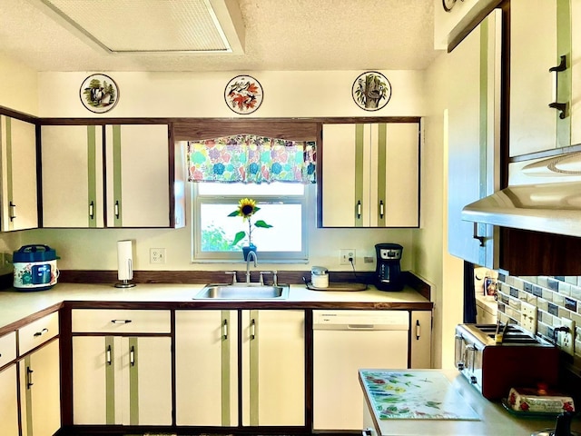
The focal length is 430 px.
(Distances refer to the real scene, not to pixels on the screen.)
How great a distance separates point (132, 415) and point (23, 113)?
206 centimetres

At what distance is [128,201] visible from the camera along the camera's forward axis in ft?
9.70

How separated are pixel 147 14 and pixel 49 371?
2.11 metres

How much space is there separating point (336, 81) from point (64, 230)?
229cm

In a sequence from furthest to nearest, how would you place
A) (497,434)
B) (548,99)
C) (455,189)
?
(455,189)
(497,434)
(548,99)

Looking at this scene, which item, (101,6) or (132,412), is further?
(132,412)

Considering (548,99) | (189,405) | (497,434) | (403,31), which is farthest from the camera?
(189,405)

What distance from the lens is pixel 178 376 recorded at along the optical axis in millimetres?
2717

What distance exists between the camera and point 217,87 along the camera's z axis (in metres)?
2.97

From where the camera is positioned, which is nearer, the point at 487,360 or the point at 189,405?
the point at 487,360

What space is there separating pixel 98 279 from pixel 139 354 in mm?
824

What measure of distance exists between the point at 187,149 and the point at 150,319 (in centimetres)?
121

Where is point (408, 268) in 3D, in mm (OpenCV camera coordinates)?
(873, 374, 3203)

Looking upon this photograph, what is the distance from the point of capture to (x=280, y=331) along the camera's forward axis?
8.87 feet

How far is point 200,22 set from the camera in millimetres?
1947

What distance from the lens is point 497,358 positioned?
1.48 metres

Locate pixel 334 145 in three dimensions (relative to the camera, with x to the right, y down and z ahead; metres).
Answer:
(0.30, -0.49, 2.92)

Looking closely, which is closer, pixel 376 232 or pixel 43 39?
pixel 43 39

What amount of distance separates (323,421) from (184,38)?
92.8 inches

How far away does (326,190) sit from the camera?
2928 millimetres

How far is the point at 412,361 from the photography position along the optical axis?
8.79 ft

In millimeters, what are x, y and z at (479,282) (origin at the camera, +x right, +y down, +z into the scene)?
(1424, 481, 3246)

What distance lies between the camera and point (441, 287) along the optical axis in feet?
8.36
